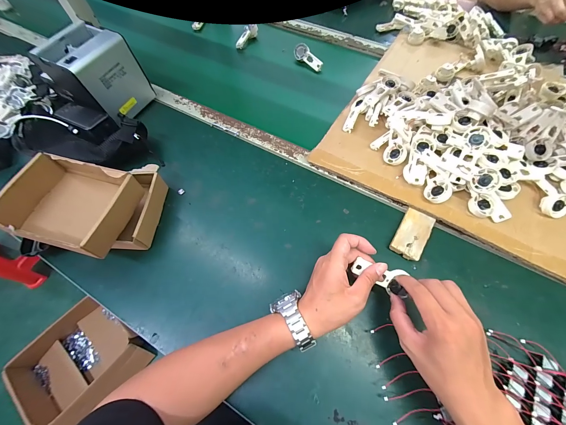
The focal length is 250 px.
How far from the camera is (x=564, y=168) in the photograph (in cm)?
44.8

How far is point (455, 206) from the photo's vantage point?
16.82 inches

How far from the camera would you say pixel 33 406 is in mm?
847

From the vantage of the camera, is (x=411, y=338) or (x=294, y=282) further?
(x=294, y=282)

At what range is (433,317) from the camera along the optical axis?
0.885 ft

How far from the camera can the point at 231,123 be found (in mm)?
572

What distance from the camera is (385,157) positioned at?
0.480 meters

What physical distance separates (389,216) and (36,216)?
23.83 inches

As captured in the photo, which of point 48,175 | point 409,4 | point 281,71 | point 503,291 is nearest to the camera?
point 503,291

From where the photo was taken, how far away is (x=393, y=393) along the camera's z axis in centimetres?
33.7

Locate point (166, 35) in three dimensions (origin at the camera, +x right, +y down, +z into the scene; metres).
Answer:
(-0.366, -0.556, 0.775)

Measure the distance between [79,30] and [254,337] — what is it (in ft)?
2.304

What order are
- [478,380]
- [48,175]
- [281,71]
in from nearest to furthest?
[478,380], [48,175], [281,71]

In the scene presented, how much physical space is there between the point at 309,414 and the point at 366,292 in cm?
18.2

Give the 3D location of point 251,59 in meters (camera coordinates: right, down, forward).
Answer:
(-0.091, -0.442, 0.712)

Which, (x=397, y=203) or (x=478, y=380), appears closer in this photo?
(x=478, y=380)

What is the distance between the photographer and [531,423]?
0.306 meters

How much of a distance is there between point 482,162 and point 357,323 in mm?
332

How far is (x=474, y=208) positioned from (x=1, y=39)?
1.391m

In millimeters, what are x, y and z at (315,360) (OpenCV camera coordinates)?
(47, 213, 357)

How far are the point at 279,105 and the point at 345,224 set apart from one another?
0.367m

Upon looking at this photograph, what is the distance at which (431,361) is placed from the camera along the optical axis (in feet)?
0.880

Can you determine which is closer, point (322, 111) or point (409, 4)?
point (322, 111)
